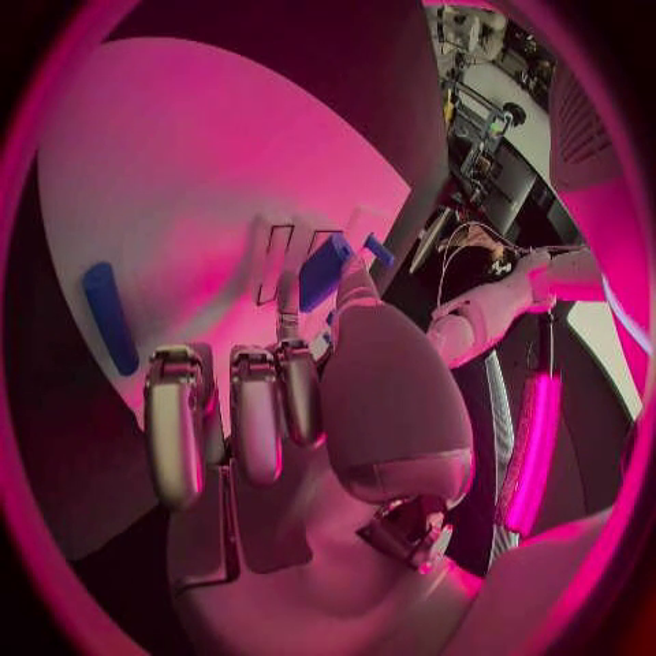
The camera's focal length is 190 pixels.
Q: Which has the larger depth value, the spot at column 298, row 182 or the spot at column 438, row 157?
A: The spot at column 438, row 157
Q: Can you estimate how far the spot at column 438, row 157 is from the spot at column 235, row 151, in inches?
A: 16.4 inches
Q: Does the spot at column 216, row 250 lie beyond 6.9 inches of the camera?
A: Nope
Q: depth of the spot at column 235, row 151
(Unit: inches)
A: 2.7 inches
